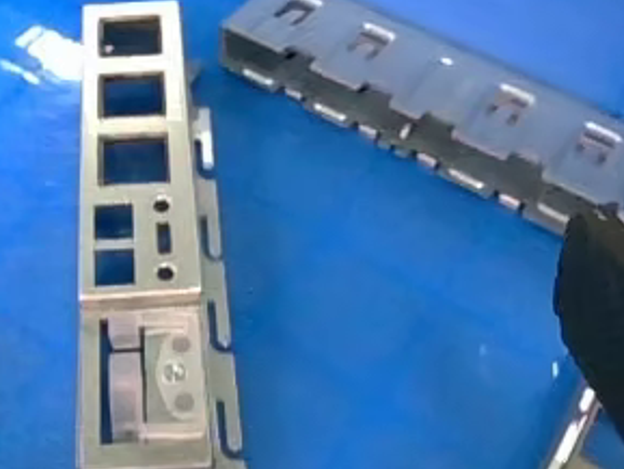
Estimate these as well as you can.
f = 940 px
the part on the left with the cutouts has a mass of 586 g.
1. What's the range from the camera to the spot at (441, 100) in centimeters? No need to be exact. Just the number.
25
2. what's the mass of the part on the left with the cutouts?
its mass is 586 g.
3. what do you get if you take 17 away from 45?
45 minus 17 is 28.
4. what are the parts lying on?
they're lying on a shiny, smooth blue surface.
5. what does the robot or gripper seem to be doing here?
probably handling or sorting metal parts
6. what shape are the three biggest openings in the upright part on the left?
they're roughly square, slightly wider than they are tall.
